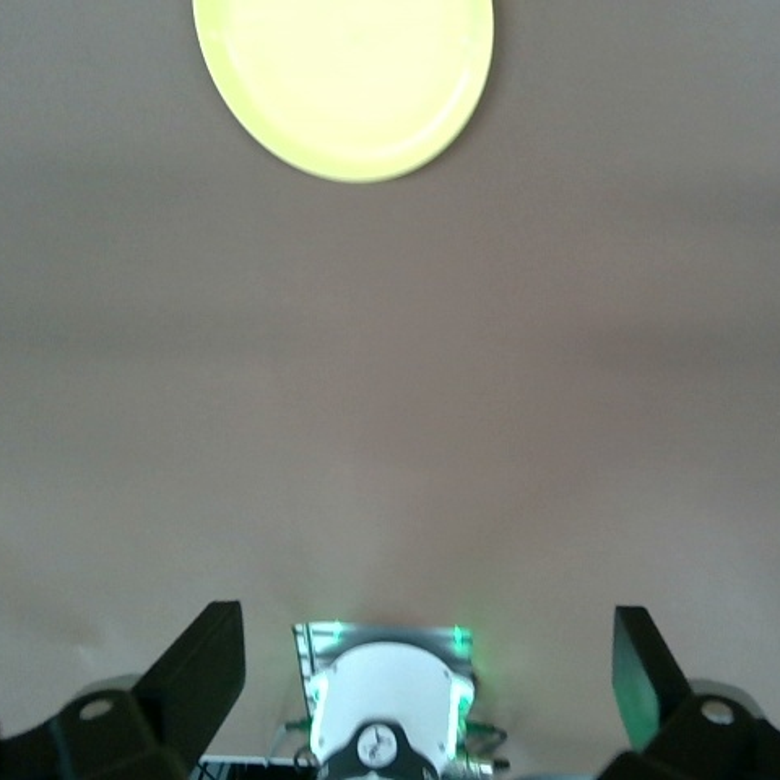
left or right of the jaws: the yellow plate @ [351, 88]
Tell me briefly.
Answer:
Left!
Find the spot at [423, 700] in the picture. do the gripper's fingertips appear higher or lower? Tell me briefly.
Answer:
In the picture, the gripper's fingertips appear higher than the spot at [423, 700].
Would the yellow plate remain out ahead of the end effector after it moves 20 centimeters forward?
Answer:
yes
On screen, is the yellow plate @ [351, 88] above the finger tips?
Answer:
Yes.
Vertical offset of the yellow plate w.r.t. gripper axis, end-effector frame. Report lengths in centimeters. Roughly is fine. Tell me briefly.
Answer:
Just 23 centimeters up.
